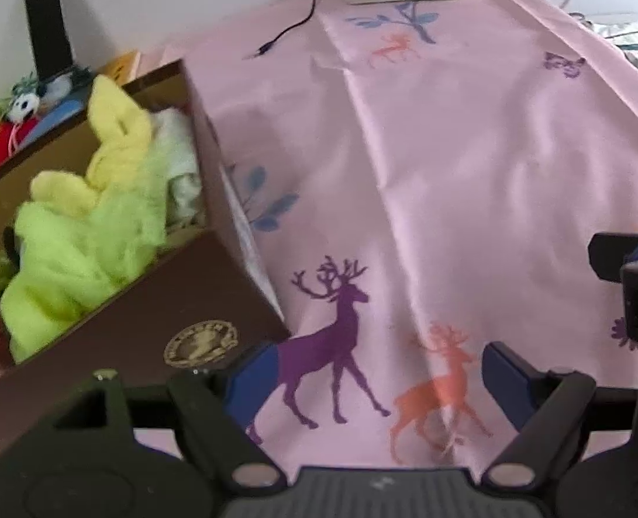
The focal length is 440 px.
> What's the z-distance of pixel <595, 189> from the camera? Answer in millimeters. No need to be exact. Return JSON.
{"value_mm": 276}
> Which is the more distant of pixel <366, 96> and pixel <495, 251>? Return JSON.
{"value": "pixel <366, 96>"}
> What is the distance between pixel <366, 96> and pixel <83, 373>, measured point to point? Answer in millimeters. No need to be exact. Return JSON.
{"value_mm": 335}
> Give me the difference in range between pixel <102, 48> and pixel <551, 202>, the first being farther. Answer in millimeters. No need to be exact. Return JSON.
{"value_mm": 297}
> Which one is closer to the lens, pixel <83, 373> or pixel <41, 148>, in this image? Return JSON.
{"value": "pixel <83, 373>"}
